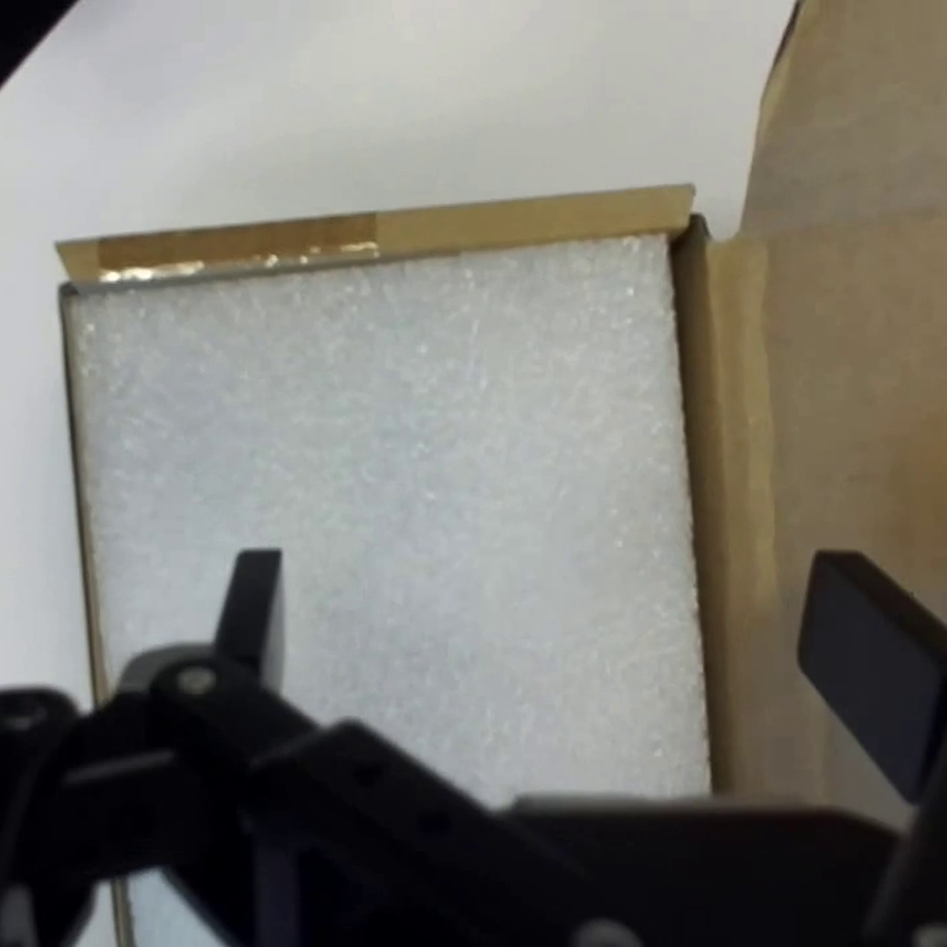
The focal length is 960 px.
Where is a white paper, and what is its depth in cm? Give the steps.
Position in the image: (392, 393)
Endpoints: (86, 562), (690, 514)
Size in the image = sqrt((690 - 86)^2 + (562 - 514)^2) = 606 px
True size ≈ 12.2 cm
Depth = focal length * true size / size in the image = 960 * 12.2 / 606 = 19.3 cm
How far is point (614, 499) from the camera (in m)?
0.19
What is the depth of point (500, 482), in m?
0.19
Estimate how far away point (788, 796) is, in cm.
19.1
